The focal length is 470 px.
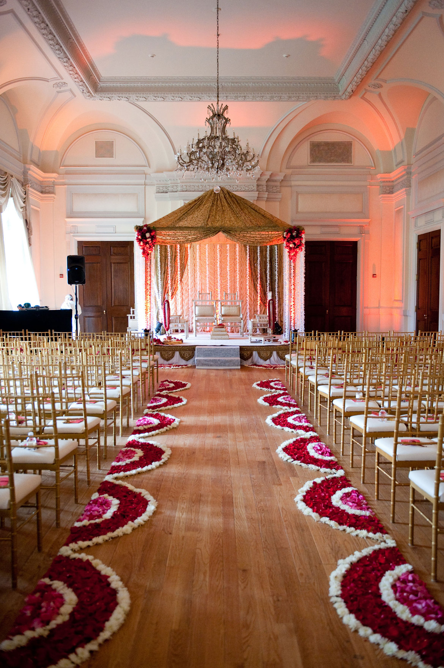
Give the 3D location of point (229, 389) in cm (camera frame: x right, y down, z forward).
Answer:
(11, 87, 738)

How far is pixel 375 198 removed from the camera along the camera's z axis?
12.1m

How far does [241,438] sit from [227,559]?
7.31ft

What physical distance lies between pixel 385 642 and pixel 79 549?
66.7 inches

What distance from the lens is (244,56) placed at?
884 centimetres

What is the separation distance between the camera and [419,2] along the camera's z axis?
665cm

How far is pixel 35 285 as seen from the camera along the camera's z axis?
11.3 metres

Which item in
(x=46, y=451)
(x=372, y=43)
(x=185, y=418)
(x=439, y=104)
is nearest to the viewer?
(x=46, y=451)

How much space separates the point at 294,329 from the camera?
10586 mm

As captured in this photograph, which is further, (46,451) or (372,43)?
(372,43)

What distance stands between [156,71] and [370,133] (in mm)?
5536

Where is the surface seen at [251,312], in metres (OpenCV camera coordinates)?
(0.77, -0.57, 12.29)

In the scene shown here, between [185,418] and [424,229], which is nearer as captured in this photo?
[185,418]

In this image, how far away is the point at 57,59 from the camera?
28.0 feet

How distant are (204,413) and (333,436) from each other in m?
1.65

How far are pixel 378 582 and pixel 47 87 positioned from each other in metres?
10.7

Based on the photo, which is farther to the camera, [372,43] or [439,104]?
[439,104]

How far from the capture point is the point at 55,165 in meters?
11.9

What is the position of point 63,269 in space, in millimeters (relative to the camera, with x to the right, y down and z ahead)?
(-4080, -1656, 12125)

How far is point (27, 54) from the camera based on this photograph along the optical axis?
815 centimetres

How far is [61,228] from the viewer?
12117 millimetres

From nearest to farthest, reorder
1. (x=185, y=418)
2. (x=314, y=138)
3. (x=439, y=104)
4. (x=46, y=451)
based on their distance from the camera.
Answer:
(x=46, y=451) → (x=185, y=418) → (x=439, y=104) → (x=314, y=138)

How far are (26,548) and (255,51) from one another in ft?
29.2
